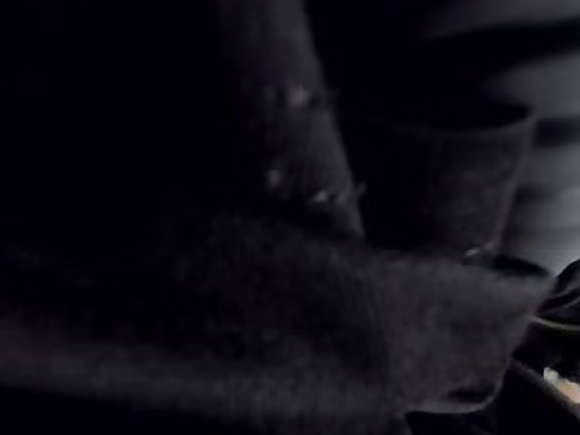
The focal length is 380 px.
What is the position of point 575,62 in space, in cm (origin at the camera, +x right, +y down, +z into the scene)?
(3.7, -2.0, 4.8)

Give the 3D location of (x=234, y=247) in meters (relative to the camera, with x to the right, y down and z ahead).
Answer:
(-0.008, 0.004, 0.054)

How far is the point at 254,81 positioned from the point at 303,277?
0.094ft

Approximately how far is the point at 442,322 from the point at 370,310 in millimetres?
13

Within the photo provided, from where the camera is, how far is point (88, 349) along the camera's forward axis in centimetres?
4.8

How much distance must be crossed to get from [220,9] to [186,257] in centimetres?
3.3

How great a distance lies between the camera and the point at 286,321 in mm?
53

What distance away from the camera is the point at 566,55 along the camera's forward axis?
4.8 centimetres

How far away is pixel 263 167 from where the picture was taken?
5.5cm

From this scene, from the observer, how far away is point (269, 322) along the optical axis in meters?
0.052

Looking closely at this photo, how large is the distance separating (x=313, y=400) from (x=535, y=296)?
0.137 feet

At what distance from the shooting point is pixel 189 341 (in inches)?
1.95

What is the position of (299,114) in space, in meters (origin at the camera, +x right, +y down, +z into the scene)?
(0.001, -0.015, 0.055)

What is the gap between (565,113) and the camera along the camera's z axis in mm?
50

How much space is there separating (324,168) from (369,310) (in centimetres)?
2.2

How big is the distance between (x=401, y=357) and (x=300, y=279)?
2.1 cm

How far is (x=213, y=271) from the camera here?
0.053m

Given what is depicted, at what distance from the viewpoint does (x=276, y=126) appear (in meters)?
0.055
